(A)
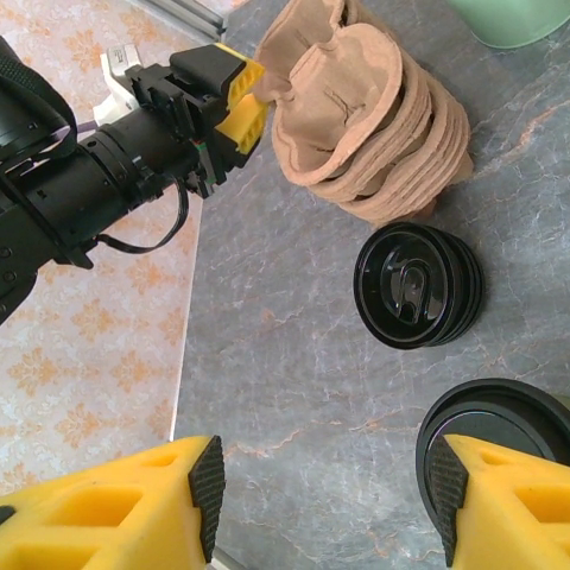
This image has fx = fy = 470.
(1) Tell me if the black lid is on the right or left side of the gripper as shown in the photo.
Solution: Right.
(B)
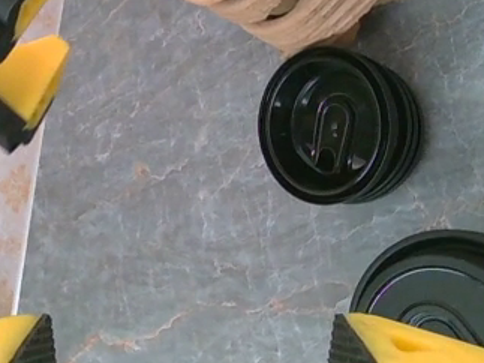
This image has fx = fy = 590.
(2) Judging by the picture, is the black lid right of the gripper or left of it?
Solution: Right.
